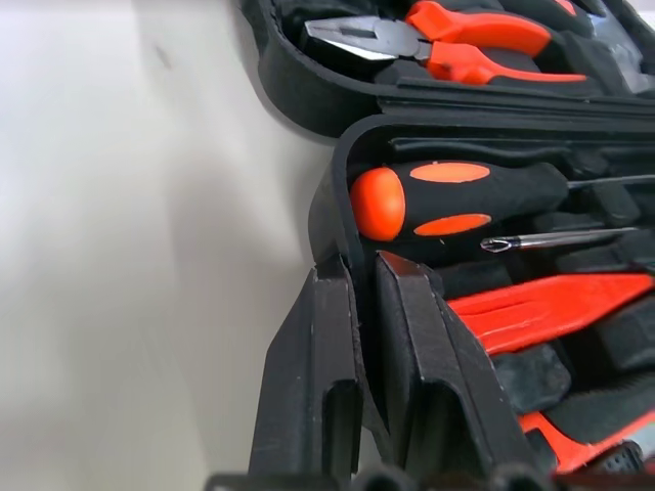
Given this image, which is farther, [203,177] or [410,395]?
[203,177]

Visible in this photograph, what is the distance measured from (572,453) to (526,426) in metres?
0.012

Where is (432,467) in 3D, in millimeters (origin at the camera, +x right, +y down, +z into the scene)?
(16, 34, 61)

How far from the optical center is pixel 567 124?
0.130 metres

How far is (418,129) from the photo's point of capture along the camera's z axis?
11.1 centimetres

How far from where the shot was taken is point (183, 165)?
12.4cm

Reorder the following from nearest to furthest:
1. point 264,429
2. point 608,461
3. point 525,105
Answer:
point 264,429 < point 608,461 < point 525,105

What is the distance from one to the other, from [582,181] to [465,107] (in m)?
0.049

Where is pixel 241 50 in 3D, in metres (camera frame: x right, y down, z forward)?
(-0.032, -0.074, 0.152)

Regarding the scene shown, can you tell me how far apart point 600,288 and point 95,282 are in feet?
0.433

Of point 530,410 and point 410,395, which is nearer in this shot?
point 410,395

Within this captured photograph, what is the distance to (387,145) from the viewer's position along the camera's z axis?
112 mm

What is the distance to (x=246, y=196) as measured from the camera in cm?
12.5

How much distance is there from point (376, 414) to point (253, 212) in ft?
0.234

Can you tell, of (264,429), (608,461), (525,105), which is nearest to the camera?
(264,429)

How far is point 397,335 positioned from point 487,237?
7.2 centimetres

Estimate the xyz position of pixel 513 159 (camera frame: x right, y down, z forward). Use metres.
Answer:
(0.058, -0.027, 0.126)

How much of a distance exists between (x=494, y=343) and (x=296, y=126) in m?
0.096

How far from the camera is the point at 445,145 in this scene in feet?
0.384

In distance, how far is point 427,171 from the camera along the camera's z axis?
0.109 metres

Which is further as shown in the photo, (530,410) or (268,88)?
(268,88)

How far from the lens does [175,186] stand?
0.120 m

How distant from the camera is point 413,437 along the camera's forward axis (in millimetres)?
61
